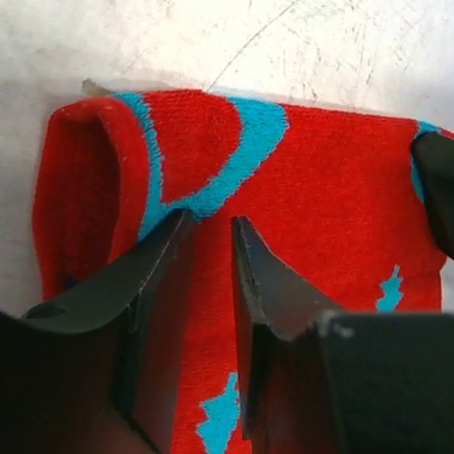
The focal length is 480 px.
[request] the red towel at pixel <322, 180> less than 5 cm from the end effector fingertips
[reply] No
